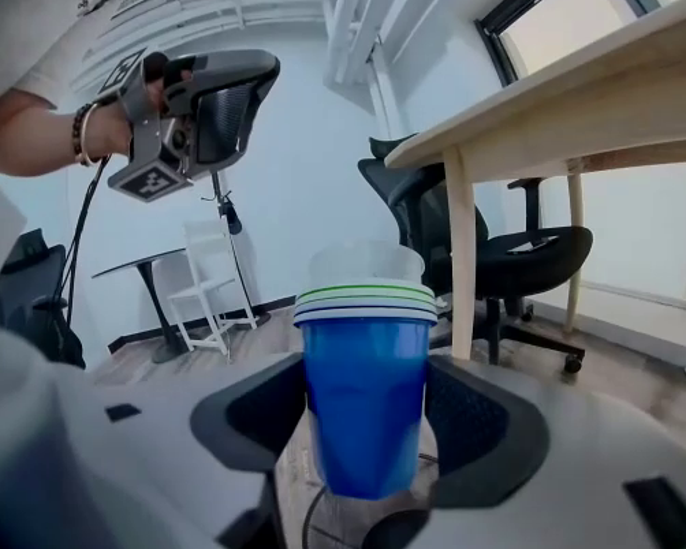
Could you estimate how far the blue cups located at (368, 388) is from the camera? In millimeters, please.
72 millimeters.
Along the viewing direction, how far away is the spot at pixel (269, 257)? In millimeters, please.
1722 millimeters.
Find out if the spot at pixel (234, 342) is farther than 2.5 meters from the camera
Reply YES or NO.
NO.
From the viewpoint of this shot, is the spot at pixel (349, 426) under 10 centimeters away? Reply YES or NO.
YES.
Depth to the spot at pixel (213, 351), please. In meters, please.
1.262 meters.
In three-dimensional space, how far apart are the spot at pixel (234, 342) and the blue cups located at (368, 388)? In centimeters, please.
155.8 centimeters.
